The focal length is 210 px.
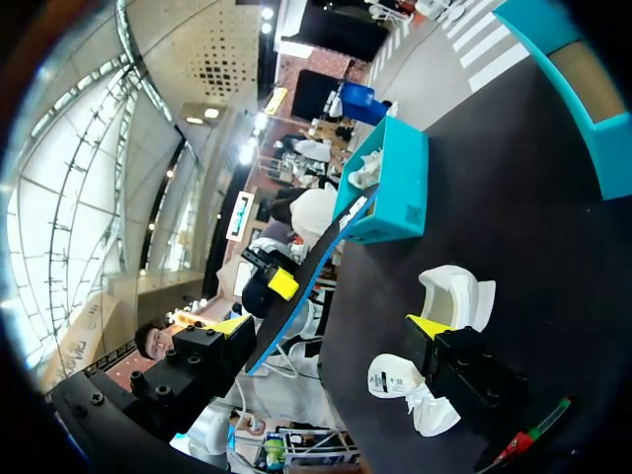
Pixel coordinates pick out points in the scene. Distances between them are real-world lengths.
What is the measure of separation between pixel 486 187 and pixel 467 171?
0.069m

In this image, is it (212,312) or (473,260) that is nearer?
(473,260)

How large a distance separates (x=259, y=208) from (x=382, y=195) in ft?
23.004

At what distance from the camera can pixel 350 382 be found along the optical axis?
0.580 meters

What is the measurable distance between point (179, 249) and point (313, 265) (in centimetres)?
747.7

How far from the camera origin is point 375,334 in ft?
1.778

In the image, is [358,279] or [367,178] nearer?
[367,178]

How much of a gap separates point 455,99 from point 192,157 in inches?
282.09

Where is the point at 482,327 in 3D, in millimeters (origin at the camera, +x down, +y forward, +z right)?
(128, 234, 231)

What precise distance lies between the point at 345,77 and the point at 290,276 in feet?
23.020

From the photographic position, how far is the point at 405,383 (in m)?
0.227

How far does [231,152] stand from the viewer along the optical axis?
6.027 m

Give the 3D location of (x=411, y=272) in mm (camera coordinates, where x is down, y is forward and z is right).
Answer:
(70, 472, 196)

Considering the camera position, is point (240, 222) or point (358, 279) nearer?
point (358, 279)

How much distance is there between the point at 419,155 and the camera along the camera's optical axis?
1.553 ft

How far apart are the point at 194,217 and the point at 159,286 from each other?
2647 mm

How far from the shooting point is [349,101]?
8.027 ft

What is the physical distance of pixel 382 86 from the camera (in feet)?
10.728

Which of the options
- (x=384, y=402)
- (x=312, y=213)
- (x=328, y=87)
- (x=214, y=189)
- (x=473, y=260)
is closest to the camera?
(x=473, y=260)

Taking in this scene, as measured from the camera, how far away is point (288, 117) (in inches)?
227.36

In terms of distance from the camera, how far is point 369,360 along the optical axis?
524 mm

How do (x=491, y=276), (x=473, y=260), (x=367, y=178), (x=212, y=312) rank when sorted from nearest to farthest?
(x=491, y=276)
(x=473, y=260)
(x=367, y=178)
(x=212, y=312)

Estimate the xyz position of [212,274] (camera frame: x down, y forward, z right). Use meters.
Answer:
(1.178, 6.956, -4.445)
